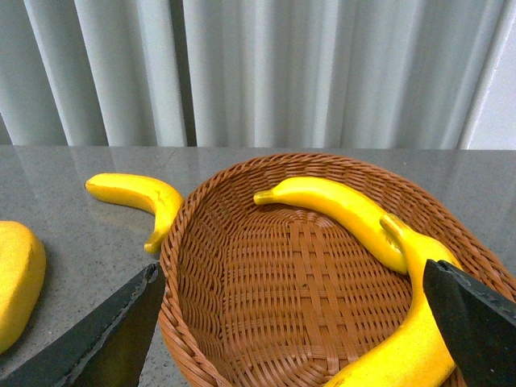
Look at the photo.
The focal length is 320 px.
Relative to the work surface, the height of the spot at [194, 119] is 4.8 cm.
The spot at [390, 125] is 4.2 cm above the work surface.
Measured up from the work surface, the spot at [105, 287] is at 0.0 cm.
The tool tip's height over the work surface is 15.9 cm.
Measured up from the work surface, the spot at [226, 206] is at 3.7 cm.
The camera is 22.8 cm above the work surface.
